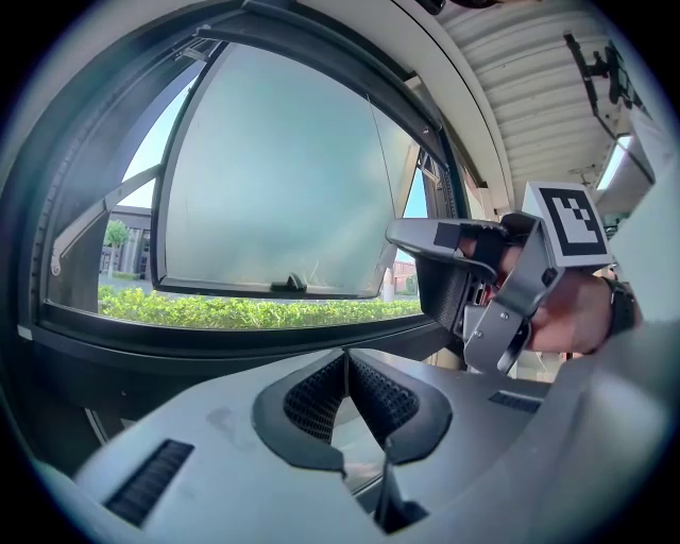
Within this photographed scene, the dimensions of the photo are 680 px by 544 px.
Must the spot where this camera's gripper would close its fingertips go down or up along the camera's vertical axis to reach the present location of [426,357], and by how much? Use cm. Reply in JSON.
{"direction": "down", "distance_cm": 14.0}

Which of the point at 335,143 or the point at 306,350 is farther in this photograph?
the point at 335,143

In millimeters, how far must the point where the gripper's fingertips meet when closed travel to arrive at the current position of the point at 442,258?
96

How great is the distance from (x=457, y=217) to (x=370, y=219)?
31.5 cm

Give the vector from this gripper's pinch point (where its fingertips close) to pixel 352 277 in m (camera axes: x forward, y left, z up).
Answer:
(0.536, -0.026, 0.025)

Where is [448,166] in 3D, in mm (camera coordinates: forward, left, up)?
(478, -395, 394)

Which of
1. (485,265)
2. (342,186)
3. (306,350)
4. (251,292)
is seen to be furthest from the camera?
(342,186)

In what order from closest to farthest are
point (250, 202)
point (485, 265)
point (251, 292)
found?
1. point (485, 265)
2. point (250, 202)
3. point (251, 292)

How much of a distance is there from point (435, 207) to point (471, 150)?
5.004 feet

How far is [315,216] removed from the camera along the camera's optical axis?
498mm

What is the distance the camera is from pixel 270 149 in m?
0.360

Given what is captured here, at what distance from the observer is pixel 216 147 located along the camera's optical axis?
28.4cm

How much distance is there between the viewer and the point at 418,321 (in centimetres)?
28.2

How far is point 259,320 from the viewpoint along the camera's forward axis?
1.005 m

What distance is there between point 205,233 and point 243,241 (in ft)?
0.351

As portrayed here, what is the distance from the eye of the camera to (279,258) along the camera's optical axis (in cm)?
47.7

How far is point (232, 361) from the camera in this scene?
4.42 inches

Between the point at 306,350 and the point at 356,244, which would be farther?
the point at 356,244

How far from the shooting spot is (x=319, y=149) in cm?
42.7

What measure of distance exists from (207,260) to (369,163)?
0.618m

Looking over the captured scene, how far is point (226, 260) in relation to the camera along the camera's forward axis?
393 millimetres

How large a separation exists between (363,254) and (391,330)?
17.27 inches

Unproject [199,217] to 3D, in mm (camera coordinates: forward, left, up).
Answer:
(321, 374, 139)

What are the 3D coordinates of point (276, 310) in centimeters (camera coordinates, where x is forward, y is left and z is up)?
(112.7, 49.9, -29.8)

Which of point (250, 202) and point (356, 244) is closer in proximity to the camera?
point (250, 202)

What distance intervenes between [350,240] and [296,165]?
313mm

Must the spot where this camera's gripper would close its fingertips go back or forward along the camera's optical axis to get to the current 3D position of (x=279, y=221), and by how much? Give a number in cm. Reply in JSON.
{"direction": "forward", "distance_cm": 33.5}
